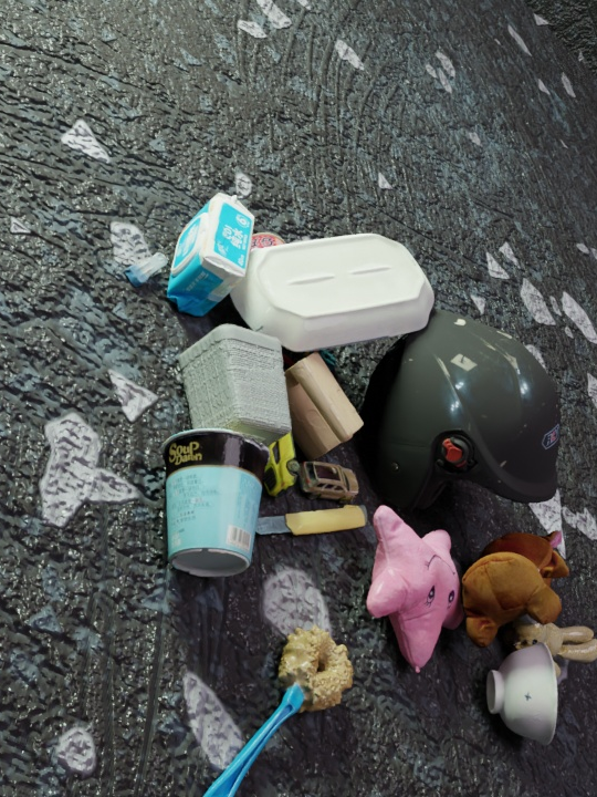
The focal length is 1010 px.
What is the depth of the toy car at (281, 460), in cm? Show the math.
Edge pixels: (279, 438), (278, 494)
True size ≈ 6.3 cm
Size in the image = √((279 - 278)² + (494 - 438)²) = 56 px
Depth = focal length × true size / size in the image = 1010 × 6.3 / 56 = 113.6 cm
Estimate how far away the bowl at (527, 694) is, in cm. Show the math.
Edge pixels: (540, 643), (540, 743)
True size ≈ 11.9 cm
Size in the image = 743 - 643 = 100 px
Depth = focal length × true size / size in the image = 1010 × 11.9 / 100 = 120.2 cm
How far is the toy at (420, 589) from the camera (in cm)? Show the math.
Edge pixels: (428, 532), (417, 672)
True size ≈ 16.1 cm
Size in the image = √((428 - 417)² + (672 - 532)²) = 140 px
Depth = focal length × true size / size in the image = 1010 × 16.1 / 140 = 116.2 cm
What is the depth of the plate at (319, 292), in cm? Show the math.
Edge pixels: (236, 309), (426, 276)
True size ≈ 23.2 cm
Size in the image = √((426 - 236)² + (309 - 276)²) = 193 px
Depth = focal length × true size / size in the image = 1010 × 23.2 / 193 = 121.4 cm
